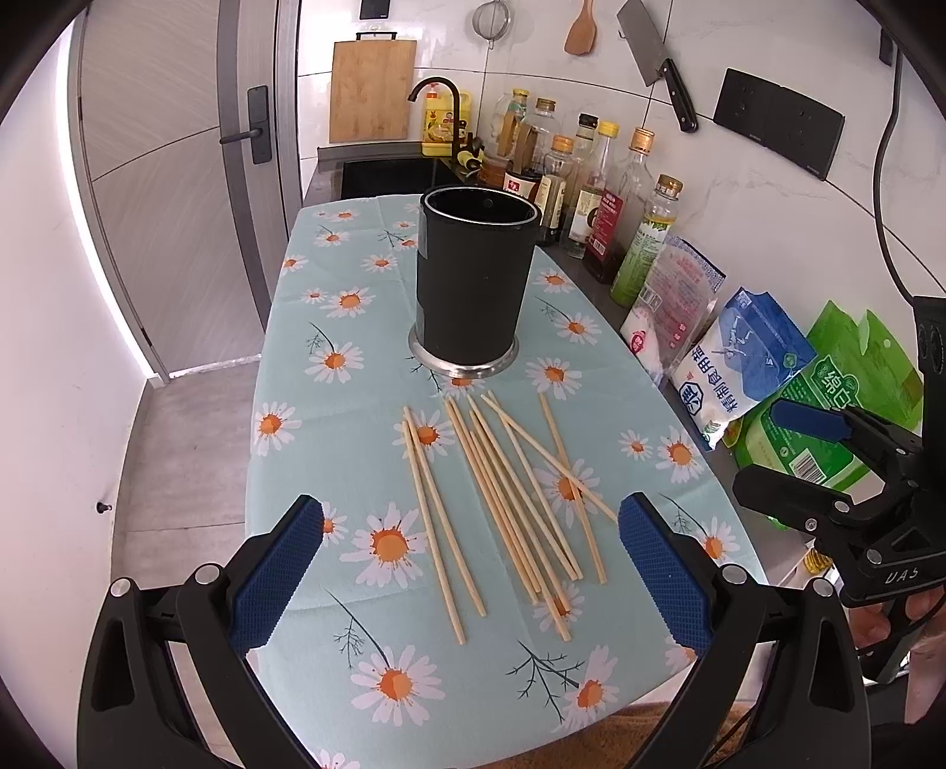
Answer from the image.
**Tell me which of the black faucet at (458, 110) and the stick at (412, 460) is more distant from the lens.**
black faucet

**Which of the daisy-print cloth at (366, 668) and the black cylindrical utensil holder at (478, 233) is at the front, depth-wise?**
daisy-print cloth

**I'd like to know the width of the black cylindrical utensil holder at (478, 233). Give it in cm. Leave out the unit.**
9.9

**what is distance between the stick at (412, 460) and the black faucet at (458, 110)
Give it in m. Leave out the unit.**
1.031

